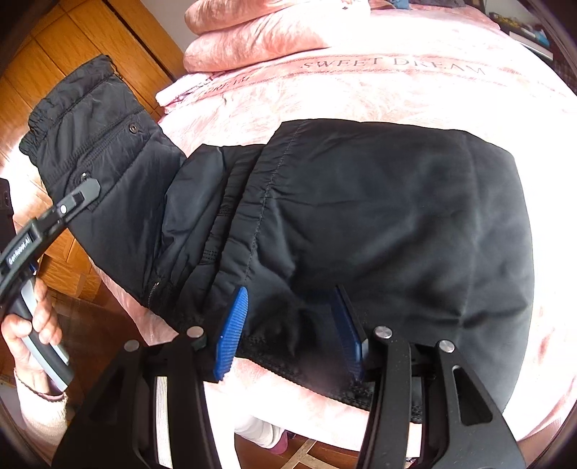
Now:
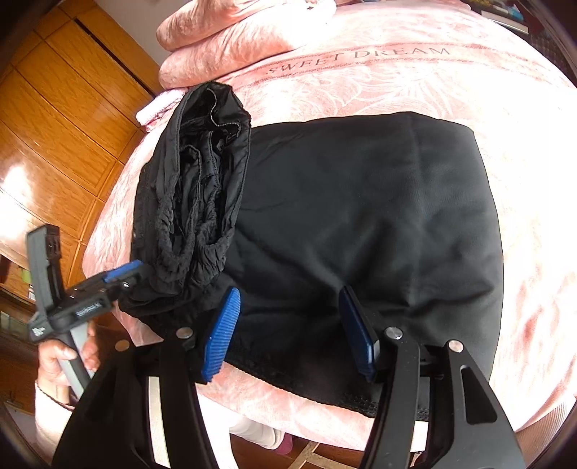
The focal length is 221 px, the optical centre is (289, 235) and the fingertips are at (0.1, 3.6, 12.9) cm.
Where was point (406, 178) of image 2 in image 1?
[465, 195]
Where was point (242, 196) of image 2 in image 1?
[294, 189]
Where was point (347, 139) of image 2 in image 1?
[408, 148]
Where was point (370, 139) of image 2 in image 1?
[431, 151]
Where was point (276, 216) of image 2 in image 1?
[339, 215]
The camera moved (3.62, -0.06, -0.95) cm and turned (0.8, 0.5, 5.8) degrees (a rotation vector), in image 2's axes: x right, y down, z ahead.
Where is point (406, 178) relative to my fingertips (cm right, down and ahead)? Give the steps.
In image 1: (465, 195)
Lens distortion: too large to triangulate
Depth by eye ≈ 11.4 cm
Right of the camera ≈ 6.9 cm
Down from the camera ≈ -3.4 cm
Offset = (right, down, depth) - fingertips = (6.9, -3.4, 11.4) - (0.1, 3.6, 12.9) = (6.8, -7.0, -1.5) cm
Is that point where the fingertips would close? no
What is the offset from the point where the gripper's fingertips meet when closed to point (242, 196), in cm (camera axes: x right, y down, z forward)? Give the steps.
In image 1: (294, 189)
Lens distortion: small
Corrected for the turn = (294, 189) rotated by (-0.8, -0.5, -5.8) degrees = (288, 192)
Parallax in x = 288 - 242 = 46 px
Pixels from centre = 288 - 289 = -1 px
Depth = (focal length * move right - pixels from centre * move ahead) / parallax = (221 * 3.62 - (-1) * (-0.95)) / 46 = (800.02 - 0.95) / 46 = 799.07 / 46 = 17.4 cm
Right of the camera ≈ -3.8 cm
Down from the camera ≈ -3.2 cm
Offset = (right, down, depth) - fingertips = (-3.8, -3.2, 17.4) - (0.1, 3.6, 12.9) = (-3.9, -6.8, 4.5) cm
Is that point where the fingertips would close? no
